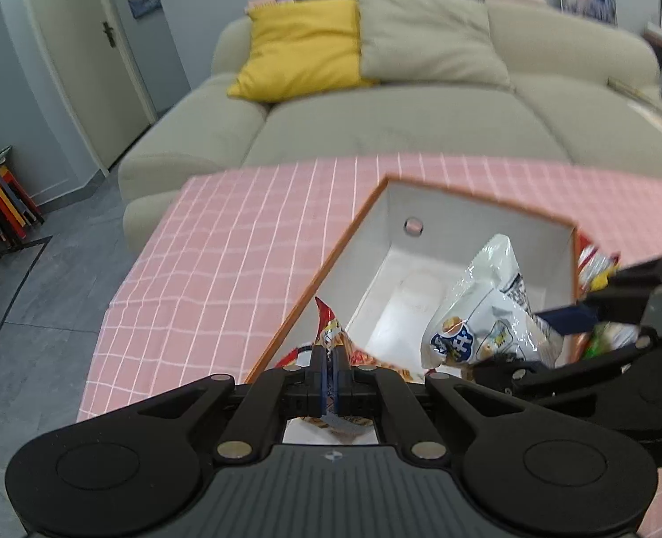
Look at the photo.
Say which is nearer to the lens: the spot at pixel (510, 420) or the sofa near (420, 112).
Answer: The spot at pixel (510, 420).
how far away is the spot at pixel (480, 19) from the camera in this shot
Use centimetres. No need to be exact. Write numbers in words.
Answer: Seventy-six centimetres.
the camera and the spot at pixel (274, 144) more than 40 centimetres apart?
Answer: Yes.
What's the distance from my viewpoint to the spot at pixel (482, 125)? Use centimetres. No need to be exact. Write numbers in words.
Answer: Sixty-two centimetres.
